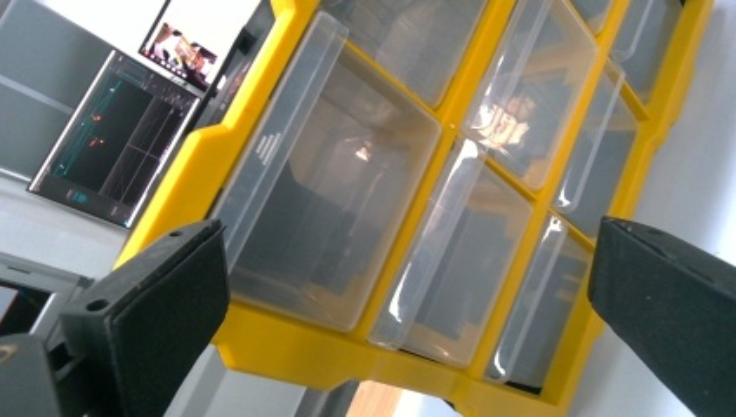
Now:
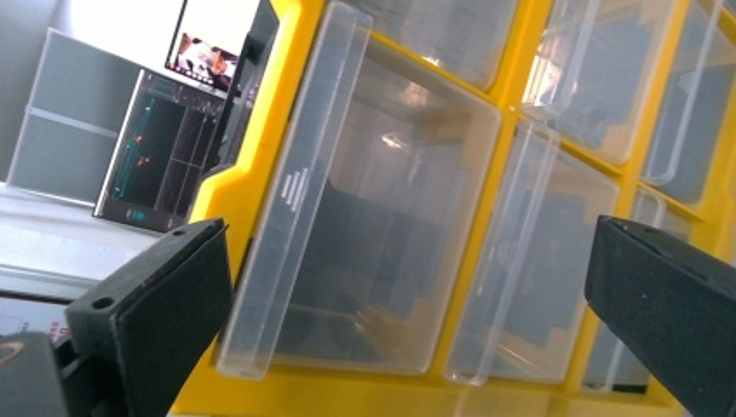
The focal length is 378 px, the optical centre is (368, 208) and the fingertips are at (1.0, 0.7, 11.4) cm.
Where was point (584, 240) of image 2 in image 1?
[500, 251]
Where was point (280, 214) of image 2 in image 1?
[253, 165]
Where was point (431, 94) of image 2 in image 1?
[390, 105]
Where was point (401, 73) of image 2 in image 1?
[369, 84]
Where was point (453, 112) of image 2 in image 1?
[406, 123]
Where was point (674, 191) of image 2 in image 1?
[576, 221]
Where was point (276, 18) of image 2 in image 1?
[273, 16]
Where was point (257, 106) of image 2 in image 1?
[246, 81]
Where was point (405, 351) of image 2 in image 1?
[336, 314]
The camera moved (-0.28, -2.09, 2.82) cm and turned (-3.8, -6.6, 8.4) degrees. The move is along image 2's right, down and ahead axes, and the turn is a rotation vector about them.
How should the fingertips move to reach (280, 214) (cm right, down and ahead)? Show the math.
Same point in image 1: (253, 165)
Lens distortion: small
With the camera's turn undone = (253, 165) rotated by (3.8, 6.6, -8.4) degrees = (292, 155)
Parallax in y = 155 - 214 = -59 px
Pixels from centre = 155 - 208 = -53 px
Depth = (focal length * move down - pixels from centre * move ahead) / parallax = (378 * (-2.09) - (-53) * 2.82) / (-59) = (-790.02 - (-149.46)) / (-59) = -640.56 / (-59) = 10.9 cm
Right of the camera = (x - centre x) * depth / focal length = (280 - 368) * 10.9 / 378 = -2.5 cm
Down from the camera = (y - centre y) * depth / focal length = (214 - 208) * 10.9 / 378 = 0.2 cm
Offset = (right, down, depth) - fingertips = (-2.5, 0.2, 10.9) - (1.0, 0.7, 11.4) = (-3.5, -0.5, -0.5) cm
Would the fingertips close on that exact spot? maybe
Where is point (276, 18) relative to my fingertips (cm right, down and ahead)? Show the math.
Same point in image 1: (273, 16)
Lens distortion: small
With the camera's turn undone = (273, 16) rotated by (3.8, 6.6, -8.4) degrees = (287, 2)
Parallax in y = 2 - 18 = -16 px
Pixels from centre = 2 - 208 = -206 px
Depth = (focal length * move down - pixels from centre * move ahead) / parallax = (378 * (-2.09) - (-206) * 2.82) / (-16) = (-790.02 - (-580.92)) / (-16) = -209.1 / (-16) = 13.1 cm
Right of the camera = (x - centre x) * depth / focal length = (276 - 368) * 13.1 / 378 = -3.2 cm
Down from the camera = (y - centre y) * depth / focal length = (18 - 208) * 13.1 / 378 = -6.6 cm
Offset = (right, down, depth) - fingertips = (-3.2, -6.6, 13.1) - (1.0, 0.7, 11.4) = (-4.2, -7.3, 1.7) cm
Would the fingertips close on that exact spot? no
